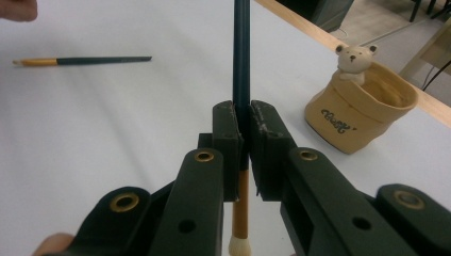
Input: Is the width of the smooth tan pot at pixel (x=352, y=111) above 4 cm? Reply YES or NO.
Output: YES
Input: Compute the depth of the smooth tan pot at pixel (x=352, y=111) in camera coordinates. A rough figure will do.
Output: 22 cm
